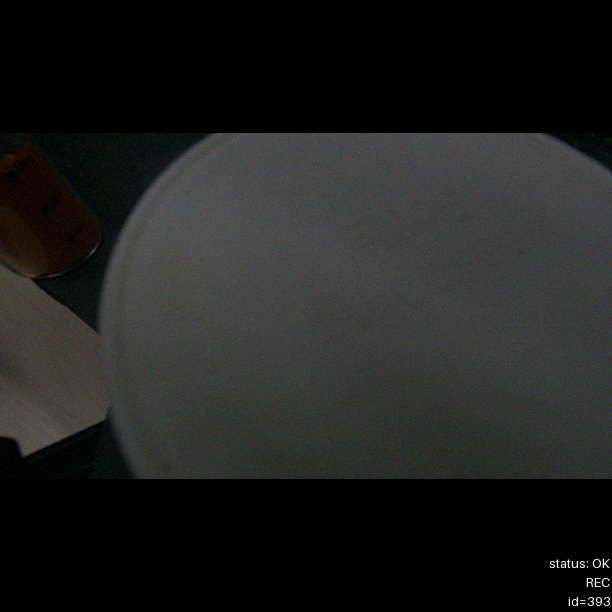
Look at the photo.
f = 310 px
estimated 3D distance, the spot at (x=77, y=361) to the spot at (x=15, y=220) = 309 mm.
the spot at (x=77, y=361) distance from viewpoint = 432 mm.
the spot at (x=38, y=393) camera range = 410 mm.
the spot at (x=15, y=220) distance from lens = 188 mm.
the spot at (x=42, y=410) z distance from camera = 400 mm.
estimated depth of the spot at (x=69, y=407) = 403 mm.
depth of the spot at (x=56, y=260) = 215 mm.
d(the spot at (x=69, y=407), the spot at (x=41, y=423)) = 35 mm.
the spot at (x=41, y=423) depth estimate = 393 mm.
